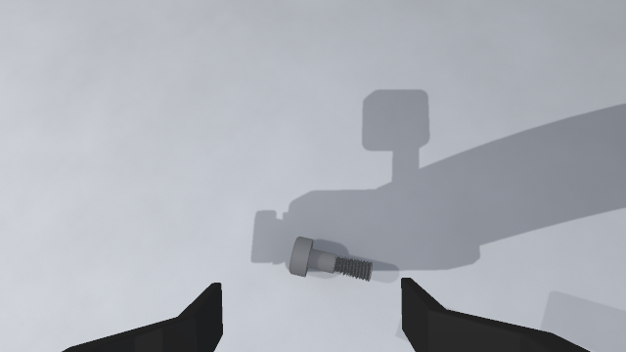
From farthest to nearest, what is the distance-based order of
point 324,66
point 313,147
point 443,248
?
point 324,66 > point 313,147 > point 443,248

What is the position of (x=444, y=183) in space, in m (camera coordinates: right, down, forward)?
(0.089, 0.005, 0.227)

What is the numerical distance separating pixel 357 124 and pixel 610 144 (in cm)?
17.6

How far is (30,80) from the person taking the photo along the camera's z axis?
0.871 ft

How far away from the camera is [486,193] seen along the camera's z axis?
0.734 feet

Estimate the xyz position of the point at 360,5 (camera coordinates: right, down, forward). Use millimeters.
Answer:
(40, -144, 282)

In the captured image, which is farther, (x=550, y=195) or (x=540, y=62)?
(x=540, y=62)

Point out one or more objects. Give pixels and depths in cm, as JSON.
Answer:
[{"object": "bolt", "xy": [325, 261], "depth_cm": 19.5}]

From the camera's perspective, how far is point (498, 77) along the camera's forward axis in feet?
0.833

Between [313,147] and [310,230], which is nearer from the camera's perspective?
[310,230]

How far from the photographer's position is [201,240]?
219 millimetres

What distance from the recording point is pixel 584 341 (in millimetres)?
192

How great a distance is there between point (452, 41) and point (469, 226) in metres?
0.149

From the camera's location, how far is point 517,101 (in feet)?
0.809

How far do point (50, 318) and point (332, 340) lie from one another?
17.3cm

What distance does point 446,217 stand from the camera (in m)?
0.219

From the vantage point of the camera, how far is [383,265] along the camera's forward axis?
8.27 inches
